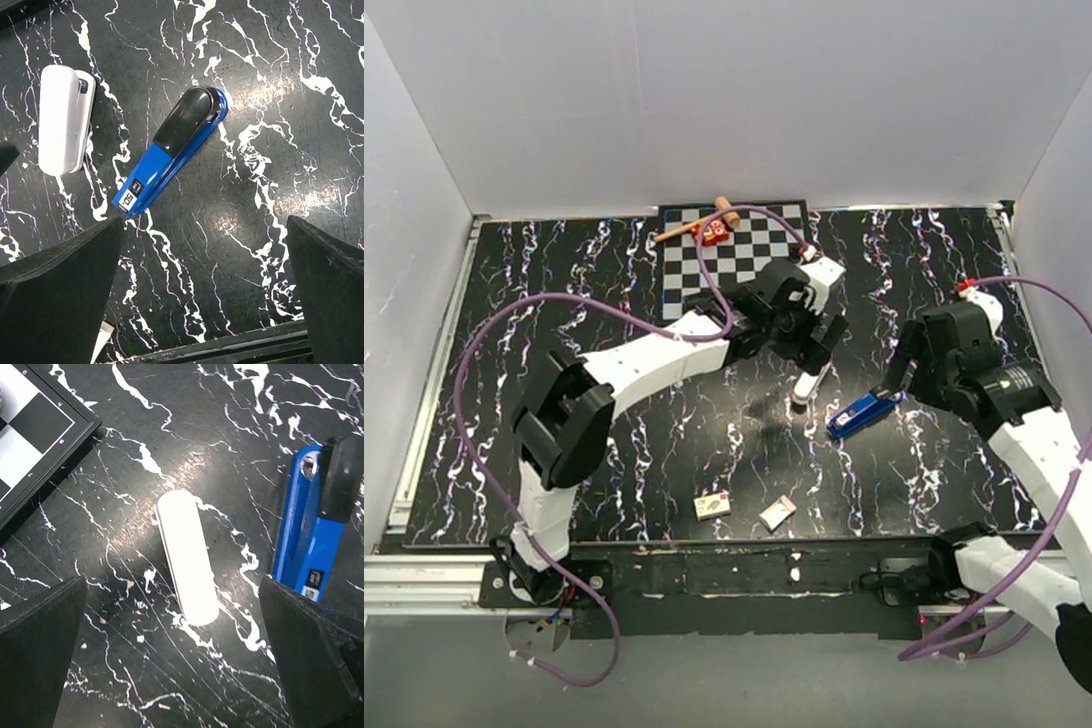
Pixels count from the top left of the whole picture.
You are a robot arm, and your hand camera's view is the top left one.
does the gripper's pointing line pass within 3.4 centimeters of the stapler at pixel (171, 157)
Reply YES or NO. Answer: NO
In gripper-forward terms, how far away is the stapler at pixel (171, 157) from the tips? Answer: 10.6 centimeters
